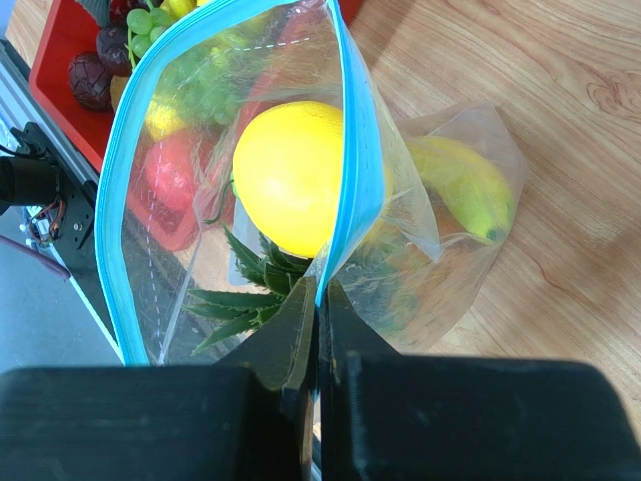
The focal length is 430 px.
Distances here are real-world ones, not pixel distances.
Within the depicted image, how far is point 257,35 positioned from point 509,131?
209 millimetres

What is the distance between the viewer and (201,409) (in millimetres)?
33

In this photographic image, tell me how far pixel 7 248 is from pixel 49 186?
0.643 ft

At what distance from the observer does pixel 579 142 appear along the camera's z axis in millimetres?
286

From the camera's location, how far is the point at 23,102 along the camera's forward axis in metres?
0.616

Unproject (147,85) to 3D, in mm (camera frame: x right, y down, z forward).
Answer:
(-74, -67, 183)

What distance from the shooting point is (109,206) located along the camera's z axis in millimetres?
195

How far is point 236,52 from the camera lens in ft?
0.579

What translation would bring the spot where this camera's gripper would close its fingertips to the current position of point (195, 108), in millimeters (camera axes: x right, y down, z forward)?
(-54, -76, 42)

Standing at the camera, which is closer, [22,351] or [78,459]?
[78,459]

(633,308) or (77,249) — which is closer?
(633,308)

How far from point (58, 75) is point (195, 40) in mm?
391

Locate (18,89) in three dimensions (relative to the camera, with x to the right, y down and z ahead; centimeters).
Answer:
(-44.6, -22.3, 62.3)

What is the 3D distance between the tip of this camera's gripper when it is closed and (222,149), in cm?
8.8

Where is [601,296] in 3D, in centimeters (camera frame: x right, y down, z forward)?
(18.8, 3.7, 28.6)

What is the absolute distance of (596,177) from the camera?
0.283 m

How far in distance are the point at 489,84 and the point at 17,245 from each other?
63.5cm

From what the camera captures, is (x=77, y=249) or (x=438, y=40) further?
(x=77, y=249)

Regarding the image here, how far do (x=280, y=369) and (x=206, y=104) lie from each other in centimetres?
14.9

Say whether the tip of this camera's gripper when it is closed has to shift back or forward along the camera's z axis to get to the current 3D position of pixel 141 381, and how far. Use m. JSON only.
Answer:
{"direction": "back", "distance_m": 0.115}

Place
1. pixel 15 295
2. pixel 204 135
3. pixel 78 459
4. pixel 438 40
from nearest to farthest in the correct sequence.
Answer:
pixel 78 459 < pixel 204 135 < pixel 438 40 < pixel 15 295

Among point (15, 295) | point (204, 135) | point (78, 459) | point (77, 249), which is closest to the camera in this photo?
point (78, 459)

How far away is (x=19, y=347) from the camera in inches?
26.21

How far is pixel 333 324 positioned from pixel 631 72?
0.286 m

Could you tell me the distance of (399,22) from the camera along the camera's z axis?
0.340 m

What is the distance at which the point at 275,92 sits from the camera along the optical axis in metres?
0.188

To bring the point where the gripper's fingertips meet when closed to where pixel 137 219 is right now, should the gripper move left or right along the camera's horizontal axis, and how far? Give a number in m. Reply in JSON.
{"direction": "left", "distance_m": 0.083}
